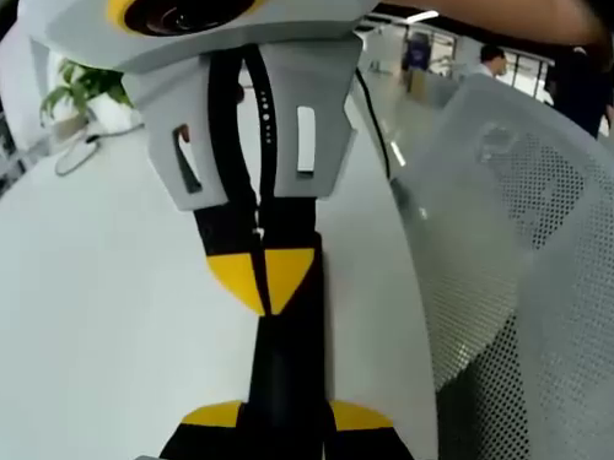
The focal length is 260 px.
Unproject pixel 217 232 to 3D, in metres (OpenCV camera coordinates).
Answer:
(-0.039, 0.000, 0.109)

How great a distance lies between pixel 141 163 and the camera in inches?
13.34

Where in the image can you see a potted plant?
(93, 79)

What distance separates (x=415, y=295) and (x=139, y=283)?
21.7 centimetres

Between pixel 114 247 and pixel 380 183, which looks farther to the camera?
pixel 380 183

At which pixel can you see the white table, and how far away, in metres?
(66,324), 0.144 metres

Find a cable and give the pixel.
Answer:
(79, 158)

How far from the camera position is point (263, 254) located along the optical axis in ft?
0.400

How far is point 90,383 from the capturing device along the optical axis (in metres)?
0.113

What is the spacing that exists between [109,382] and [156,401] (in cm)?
4.4

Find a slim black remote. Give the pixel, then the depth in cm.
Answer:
(285, 372), 13.1 cm

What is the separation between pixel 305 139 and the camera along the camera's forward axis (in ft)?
1.168

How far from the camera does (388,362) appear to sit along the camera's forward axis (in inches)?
5.44

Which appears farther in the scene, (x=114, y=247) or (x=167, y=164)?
(x=114, y=247)

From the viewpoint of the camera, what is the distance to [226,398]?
12.2 cm

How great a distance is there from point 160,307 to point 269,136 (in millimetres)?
147

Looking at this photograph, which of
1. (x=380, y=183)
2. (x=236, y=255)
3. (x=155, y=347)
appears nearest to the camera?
(x=236, y=255)

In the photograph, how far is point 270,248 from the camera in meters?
0.115

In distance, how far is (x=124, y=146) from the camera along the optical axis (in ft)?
1.354

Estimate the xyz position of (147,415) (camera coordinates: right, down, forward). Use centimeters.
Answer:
(-9.7, 11.0, 10.7)

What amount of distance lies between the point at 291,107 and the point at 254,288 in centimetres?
8.6
